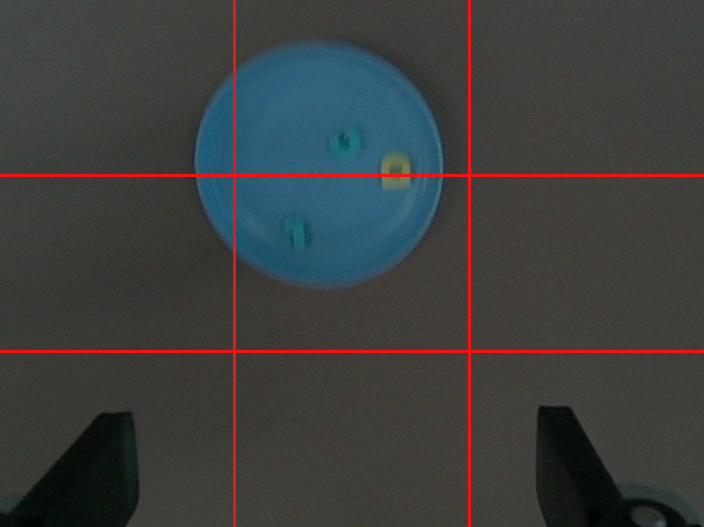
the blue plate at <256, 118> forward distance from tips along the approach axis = 15.5 inches.
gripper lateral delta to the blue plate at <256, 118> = 3.7 inches to the left.
